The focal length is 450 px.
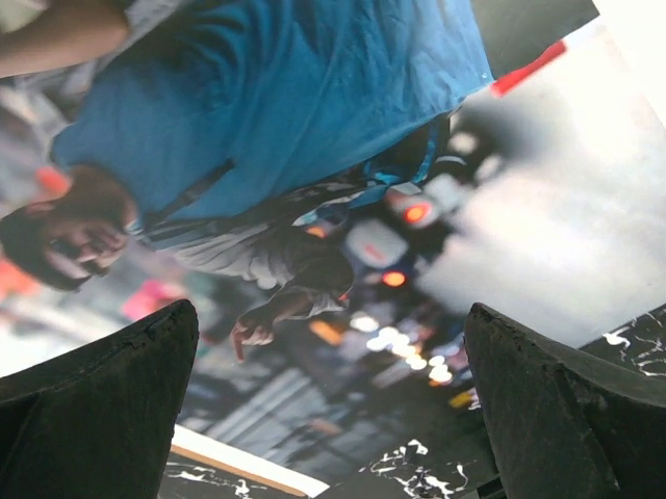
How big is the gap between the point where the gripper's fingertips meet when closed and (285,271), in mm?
47

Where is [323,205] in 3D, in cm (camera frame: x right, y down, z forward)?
(-0.4, -1.7, 17.3)

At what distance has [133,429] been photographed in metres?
0.10

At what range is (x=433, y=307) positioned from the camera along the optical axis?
8.21 inches

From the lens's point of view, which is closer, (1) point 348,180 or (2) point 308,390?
(1) point 348,180

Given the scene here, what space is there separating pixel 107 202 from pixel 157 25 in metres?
0.07

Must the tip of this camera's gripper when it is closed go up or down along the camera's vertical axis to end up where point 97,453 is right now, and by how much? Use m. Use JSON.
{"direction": "down", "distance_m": 0.021}

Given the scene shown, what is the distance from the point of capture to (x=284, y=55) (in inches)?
5.49

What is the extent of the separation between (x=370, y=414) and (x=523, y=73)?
0.638 ft

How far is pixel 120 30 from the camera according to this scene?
5.18 inches

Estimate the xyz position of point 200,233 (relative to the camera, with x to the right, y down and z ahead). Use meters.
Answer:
(-0.052, -0.006, 0.177)

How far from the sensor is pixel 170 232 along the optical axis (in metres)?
0.18

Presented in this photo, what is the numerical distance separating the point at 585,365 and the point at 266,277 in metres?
0.13

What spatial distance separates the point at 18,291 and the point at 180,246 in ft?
0.25

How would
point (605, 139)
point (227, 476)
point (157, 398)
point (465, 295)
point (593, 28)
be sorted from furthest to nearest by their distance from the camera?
1. point (227, 476)
2. point (465, 295)
3. point (605, 139)
4. point (593, 28)
5. point (157, 398)

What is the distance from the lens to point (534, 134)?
0.16 m

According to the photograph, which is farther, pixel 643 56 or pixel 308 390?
pixel 308 390

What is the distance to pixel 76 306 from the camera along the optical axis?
19.6cm

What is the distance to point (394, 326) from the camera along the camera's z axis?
0.706 ft

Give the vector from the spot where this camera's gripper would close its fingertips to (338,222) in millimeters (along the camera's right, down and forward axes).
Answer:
(3, -30, 28)

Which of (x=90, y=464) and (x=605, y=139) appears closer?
(x=90, y=464)

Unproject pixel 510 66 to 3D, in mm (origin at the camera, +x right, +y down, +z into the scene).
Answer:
(58, -60, 147)

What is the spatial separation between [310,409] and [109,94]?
18.7 cm

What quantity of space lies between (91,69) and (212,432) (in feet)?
0.67

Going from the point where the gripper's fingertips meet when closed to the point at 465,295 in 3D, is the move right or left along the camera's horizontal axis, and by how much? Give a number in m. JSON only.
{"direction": "right", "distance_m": 0.062}

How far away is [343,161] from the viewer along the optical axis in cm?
16.2

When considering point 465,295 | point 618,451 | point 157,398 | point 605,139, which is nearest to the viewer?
point 618,451
